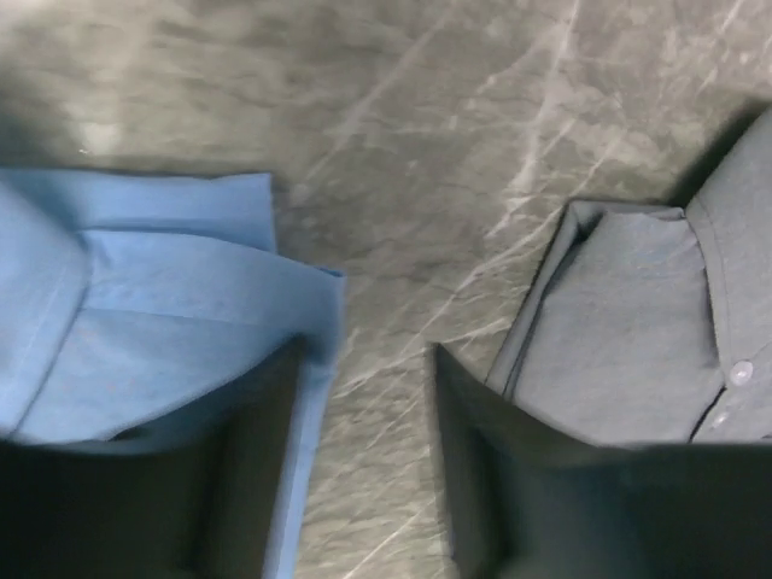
> Taking x to grow rightward, would the offset dx = x_object - x_centre for the grey shirt located at column 639, row 338 be negative or positive?
positive
> If the robot shifts sideways to the camera's right, does it go toward or away from the white button located at column 741, row 373?
toward
> A vertical line starts at the photo's centre and slides sideways. To reach a side edge without ever crossing the grey shirt located at column 639, row 338, which way should it slide, left or right?
left
